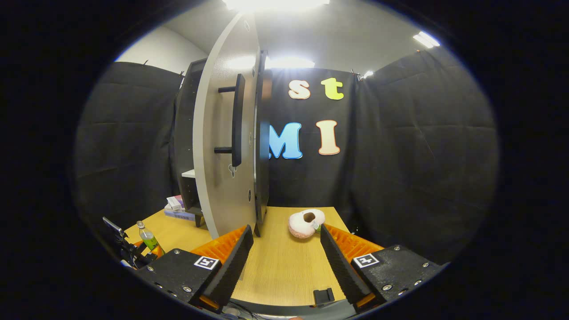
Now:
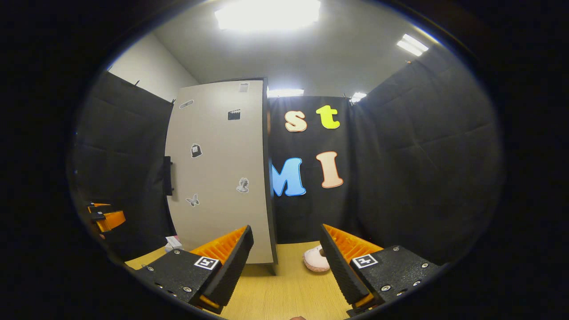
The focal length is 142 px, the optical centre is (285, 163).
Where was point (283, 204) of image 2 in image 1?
[280, 166]
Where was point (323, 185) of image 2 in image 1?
[320, 151]
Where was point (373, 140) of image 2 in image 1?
[374, 114]
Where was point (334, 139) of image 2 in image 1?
[336, 109]
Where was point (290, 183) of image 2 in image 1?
[288, 146]
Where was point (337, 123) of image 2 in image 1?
[340, 95]
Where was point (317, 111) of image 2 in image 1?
[322, 82]
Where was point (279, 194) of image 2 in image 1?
[277, 155]
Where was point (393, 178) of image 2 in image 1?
[388, 154]
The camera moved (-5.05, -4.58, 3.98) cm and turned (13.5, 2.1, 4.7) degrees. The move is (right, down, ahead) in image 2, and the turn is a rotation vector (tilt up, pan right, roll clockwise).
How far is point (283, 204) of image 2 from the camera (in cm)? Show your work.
Same point in image 1: (280, 166)
Lens distortion: too large to triangulate
Depth by eye ≈ 88.2 cm
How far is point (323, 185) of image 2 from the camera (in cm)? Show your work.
Same point in image 1: (320, 151)
Lens distortion: small
Corrected for the turn = (320, 151) rotated by (-13.5, -2.1, -4.7) degrees = (315, 182)
Parallax in x = 315 - 323 = -8 px, too small to triangulate
Depth by eye ≈ 90.4 cm
